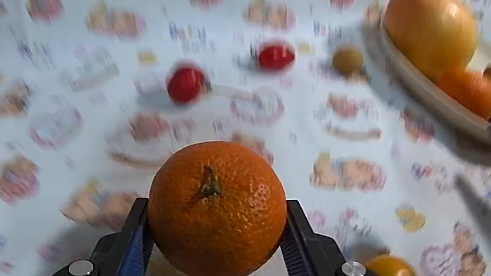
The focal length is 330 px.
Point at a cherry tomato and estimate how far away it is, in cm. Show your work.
Position in the image: (187, 83)
Edge pixels: (169, 95), (203, 72)
Span in the image = √((203 − 169)² + (95 − 72)²) = 41 px
Actual span ≈ 2.6 cm
Distance = focal length × actual span / span in the image = 330 × 2.6 / 41 = 20.9 cm
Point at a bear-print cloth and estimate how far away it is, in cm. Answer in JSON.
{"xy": [39, 16], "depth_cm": 22.6}
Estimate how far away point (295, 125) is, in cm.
20.0
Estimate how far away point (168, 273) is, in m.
0.132
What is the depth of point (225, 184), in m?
0.099
